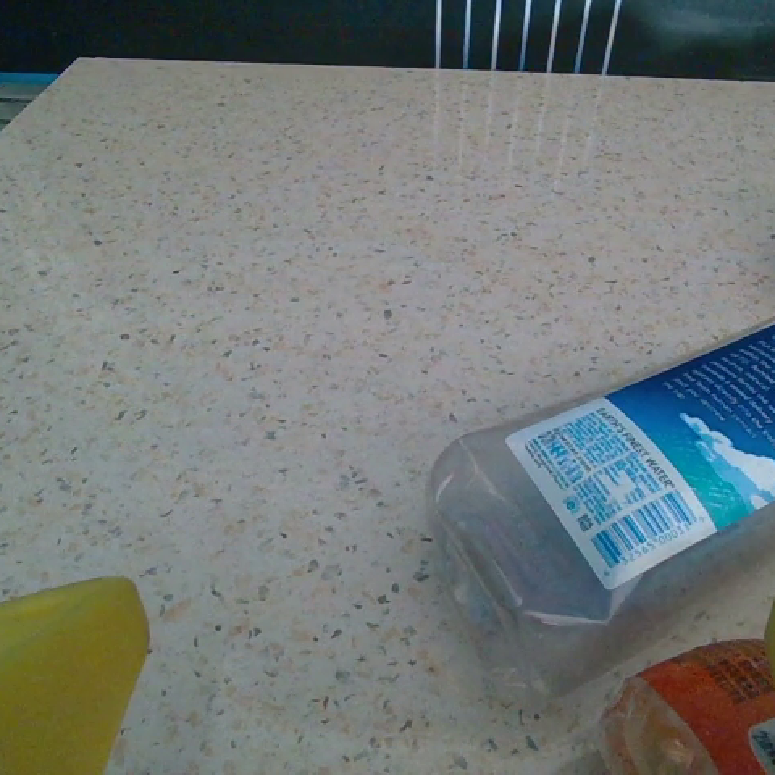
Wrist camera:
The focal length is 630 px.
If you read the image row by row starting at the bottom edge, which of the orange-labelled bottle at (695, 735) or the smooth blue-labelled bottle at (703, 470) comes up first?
the orange-labelled bottle
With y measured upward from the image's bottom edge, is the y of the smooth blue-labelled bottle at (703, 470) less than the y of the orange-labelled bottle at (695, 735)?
no
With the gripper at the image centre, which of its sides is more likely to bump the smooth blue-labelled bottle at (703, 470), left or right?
right
